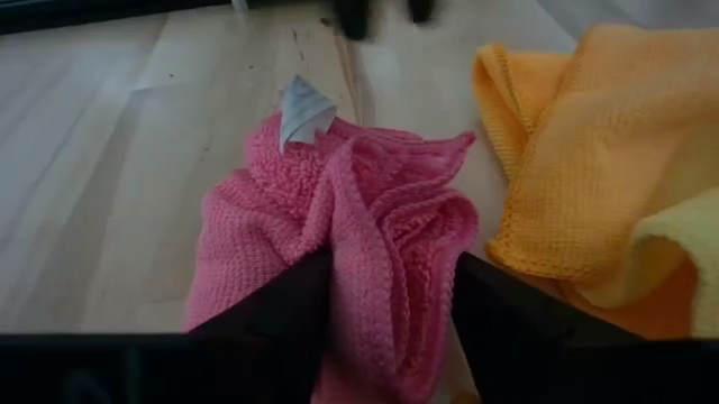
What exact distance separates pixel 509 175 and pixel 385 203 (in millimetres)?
78

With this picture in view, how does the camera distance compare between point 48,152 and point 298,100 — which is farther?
point 48,152

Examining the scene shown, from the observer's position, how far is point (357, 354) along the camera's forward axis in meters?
0.082

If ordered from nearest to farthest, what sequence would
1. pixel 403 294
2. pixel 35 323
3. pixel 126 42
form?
pixel 403 294 < pixel 35 323 < pixel 126 42

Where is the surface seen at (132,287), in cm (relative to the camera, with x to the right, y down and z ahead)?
(-8.8, 3.1, 13.7)

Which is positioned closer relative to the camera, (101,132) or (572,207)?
(572,207)

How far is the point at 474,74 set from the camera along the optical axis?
0.174m

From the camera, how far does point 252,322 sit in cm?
6.2

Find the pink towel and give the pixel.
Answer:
[336, 242]

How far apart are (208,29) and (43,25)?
0.491 ft

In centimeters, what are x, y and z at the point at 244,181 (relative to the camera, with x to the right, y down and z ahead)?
(-3.8, -0.8, 11.6)

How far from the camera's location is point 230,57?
0.242 meters

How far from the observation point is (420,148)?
4.46 inches

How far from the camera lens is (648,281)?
10.2 centimetres

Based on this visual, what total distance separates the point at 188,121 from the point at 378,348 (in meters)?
0.176

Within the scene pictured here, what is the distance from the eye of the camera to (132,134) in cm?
19.9

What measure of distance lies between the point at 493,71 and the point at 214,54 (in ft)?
0.615

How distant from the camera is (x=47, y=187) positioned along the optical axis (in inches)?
6.96
